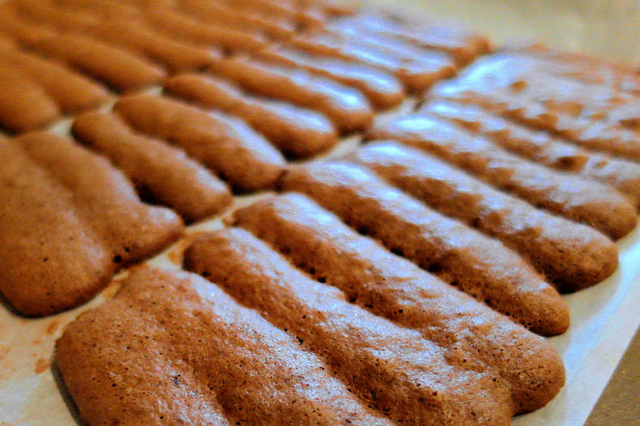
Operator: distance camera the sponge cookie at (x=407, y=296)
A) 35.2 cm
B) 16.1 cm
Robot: B)
